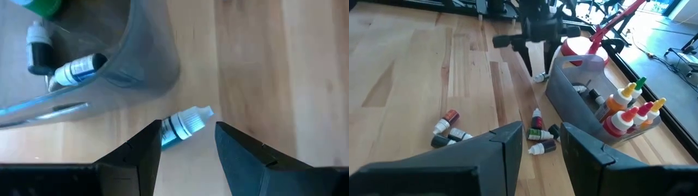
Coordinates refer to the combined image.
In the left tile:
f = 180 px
Euclidean distance to the small white-capped blue food-coloring bottle located at (x=184, y=125) from fingertips	0.4 in
